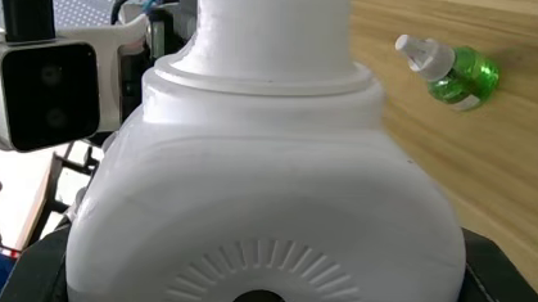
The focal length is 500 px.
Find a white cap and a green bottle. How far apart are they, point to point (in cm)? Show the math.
White cap: pixel (430, 57), depth ≈ 38.3 cm
Green bottle: pixel (460, 75), depth ≈ 38.8 cm
Difference in the image plane ≈ 2.8 cm
Depth difference = 38.8 - 38.3 = 0.5 cm
Distance = √(difference in the image plane² + depth difference²) = √(2.8² + 0.5²) = 2.8 cm
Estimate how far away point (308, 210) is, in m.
0.065
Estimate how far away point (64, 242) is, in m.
0.083
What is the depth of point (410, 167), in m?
0.067
